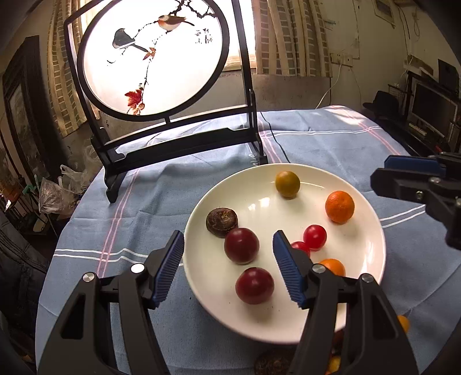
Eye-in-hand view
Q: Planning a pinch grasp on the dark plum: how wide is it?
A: 40 mm.
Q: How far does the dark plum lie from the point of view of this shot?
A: 182 mm.
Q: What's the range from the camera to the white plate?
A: 164 mm.
